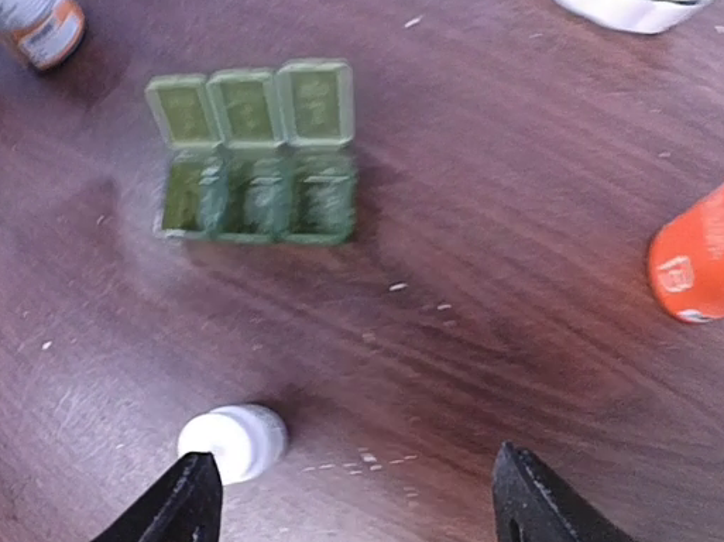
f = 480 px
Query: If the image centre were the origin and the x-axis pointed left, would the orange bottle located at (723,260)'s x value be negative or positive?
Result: Negative
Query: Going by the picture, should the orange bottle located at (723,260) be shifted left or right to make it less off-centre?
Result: Left
